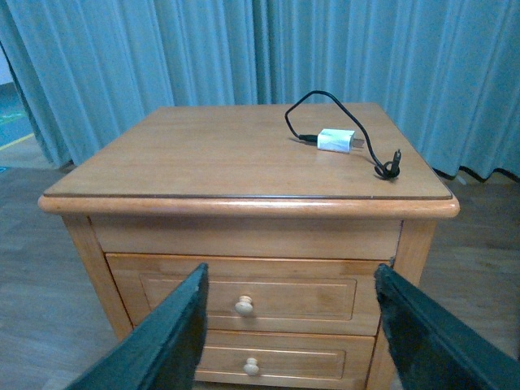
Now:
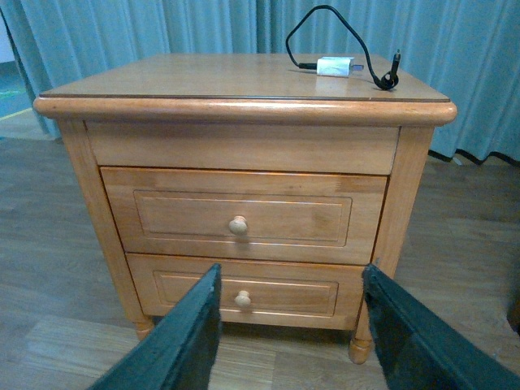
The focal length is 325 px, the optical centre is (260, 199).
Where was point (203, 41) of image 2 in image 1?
[202, 72]
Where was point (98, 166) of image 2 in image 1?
[104, 253]
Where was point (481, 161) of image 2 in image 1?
[485, 179]
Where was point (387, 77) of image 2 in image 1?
[389, 167]
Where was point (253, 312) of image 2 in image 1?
[262, 375]
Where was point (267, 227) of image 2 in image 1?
[273, 304]
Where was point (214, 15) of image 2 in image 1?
[212, 46]
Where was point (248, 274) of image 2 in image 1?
[255, 343]
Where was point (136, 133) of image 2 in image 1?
[140, 226]
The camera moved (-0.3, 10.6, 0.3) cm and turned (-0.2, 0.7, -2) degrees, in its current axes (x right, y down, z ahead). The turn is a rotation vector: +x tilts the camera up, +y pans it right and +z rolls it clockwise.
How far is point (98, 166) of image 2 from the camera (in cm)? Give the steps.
In image 1: (104, 253)
Lens distortion: small
Corrected for the turn = (104, 253) rotated by (0.2, -0.7, 2) degrees = (97, 247)
Parallax in y = 247 - 166 = 81 px
Pixels from centre = 247 - 199 = 48 px
Depth = (focal length * move down - pixels from centre * move ahead) / parallax = (325 * 10.6 - 48 * 0.3) / 81 = (3445 - 14.4) / 81 = 3430.6 / 81 = 42.4 cm
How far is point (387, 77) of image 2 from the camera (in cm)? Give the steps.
In image 1: (389, 167)
Lens distortion: small
Corrected for the turn = (389, 167) rotated by (0.2, -0.7, 2) degrees = (386, 170)
Parallax in y = 170 - 77 = 93 px
Pixels from centre = 170 - 199 = -29 px
Depth = (focal length * move down - pixels from centre * move ahead) / parallax = (325 * 10.6 - (-29) * 0.3) / 93 = (3445 - (-8.7)) / 93 = 3453.7 / 93 = 37.1 cm
